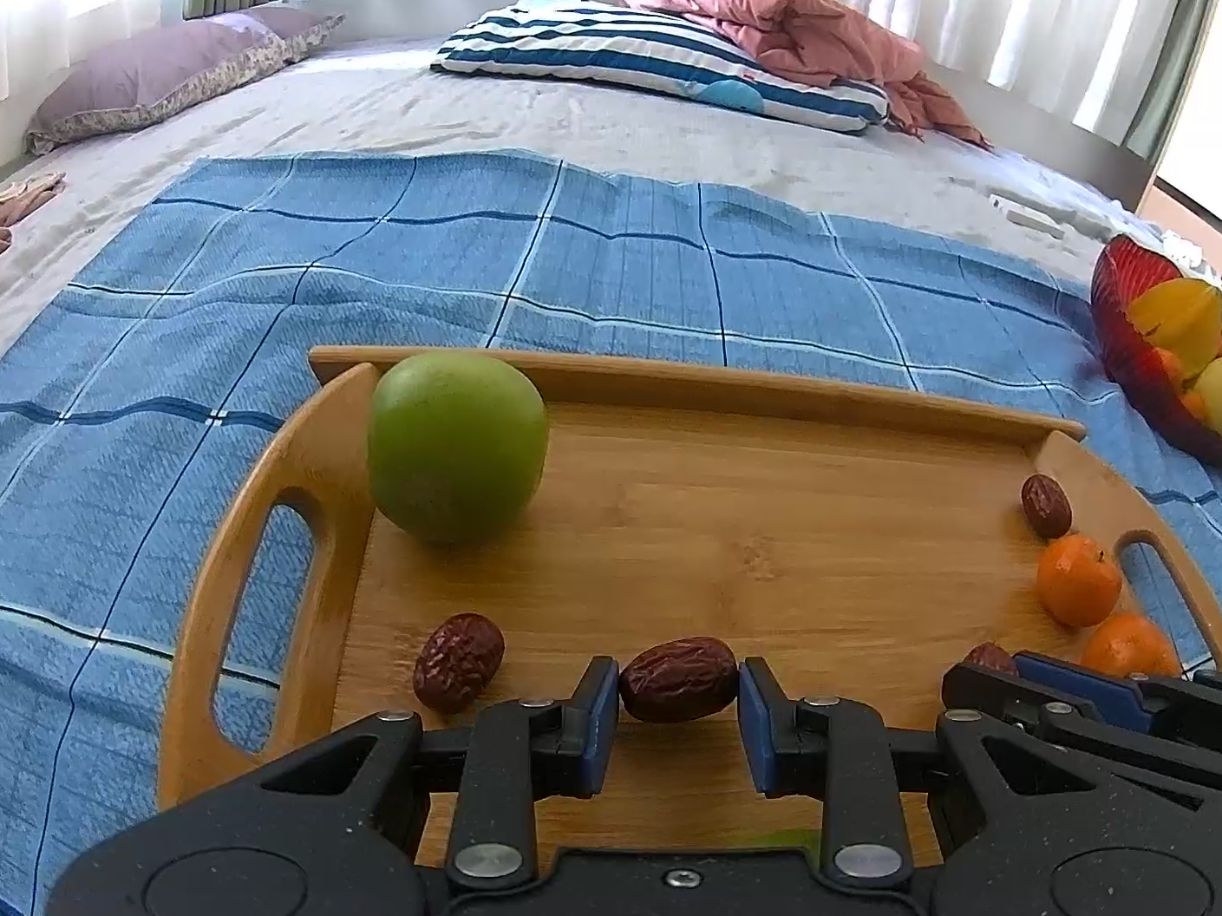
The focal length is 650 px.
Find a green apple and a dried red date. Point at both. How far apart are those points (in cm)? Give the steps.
Green apple: at (457, 448), depth ≈ 16.8 cm
Dried red date: at (677, 690), depth ≈ 15.0 cm
Difference in the image plane ≈ 8.5 cm
Depth difference = 16.8 - 15.0 = 1.8 cm
Straight-line distance = √(difference in the image plane² + depth difference²) = √(8.5² + 1.8²) = 8.7 cm
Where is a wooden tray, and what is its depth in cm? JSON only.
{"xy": [772, 525], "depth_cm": 23.1}
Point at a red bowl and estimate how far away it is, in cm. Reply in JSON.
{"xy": [1128, 316], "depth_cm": 40.2}
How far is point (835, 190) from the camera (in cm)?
58.5
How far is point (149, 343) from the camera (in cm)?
23.3
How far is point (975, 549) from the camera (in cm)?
24.4
